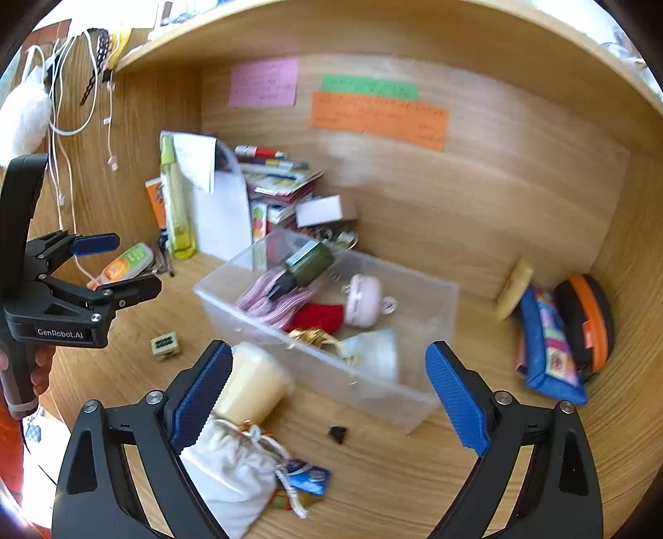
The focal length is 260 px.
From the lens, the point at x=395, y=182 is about 358 mm away.
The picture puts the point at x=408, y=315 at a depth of 329 mm.
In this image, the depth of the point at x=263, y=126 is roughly 388 mm.
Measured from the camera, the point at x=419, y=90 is 265 mm away.
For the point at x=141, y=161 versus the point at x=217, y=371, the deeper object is the point at x=141, y=161.
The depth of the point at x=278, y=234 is 357 mm.
